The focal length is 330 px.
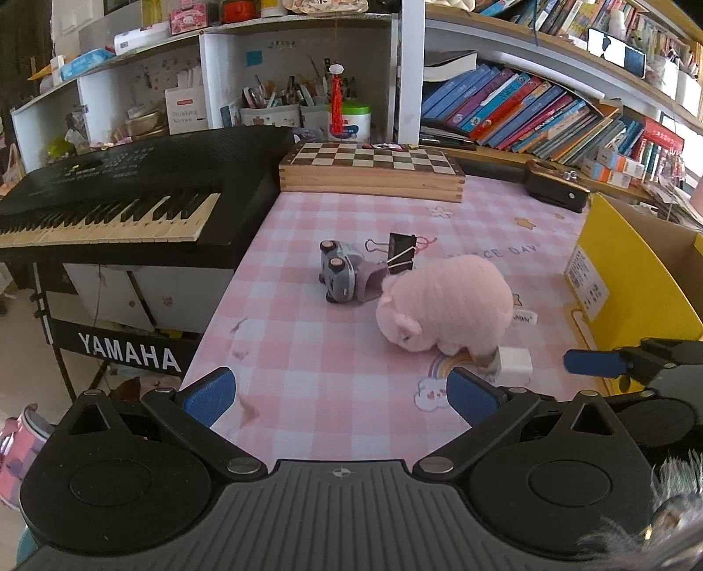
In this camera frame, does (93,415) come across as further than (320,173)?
No

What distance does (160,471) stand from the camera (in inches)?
2.04

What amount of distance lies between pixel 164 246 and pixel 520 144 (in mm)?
716

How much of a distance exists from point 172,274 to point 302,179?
0.634m

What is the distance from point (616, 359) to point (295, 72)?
86.4 centimetres

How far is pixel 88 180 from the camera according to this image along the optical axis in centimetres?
51.4

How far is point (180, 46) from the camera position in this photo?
626mm

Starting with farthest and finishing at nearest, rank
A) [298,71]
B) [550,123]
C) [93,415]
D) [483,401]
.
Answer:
[298,71] > [550,123] > [483,401] > [93,415]

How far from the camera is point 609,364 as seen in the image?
0.160m

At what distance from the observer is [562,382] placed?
0.755ft

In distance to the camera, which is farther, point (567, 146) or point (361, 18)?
point (567, 146)

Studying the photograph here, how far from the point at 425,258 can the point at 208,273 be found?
2.312 feet

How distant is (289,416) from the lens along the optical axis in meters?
0.219

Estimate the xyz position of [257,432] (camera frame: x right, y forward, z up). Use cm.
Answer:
(-5.7, 20.9, -9.7)

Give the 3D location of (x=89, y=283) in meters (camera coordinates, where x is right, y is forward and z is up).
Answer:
(-0.915, 0.951, 0.032)

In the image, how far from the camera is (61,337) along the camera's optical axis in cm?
76.7

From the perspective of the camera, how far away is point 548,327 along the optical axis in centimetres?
28.0
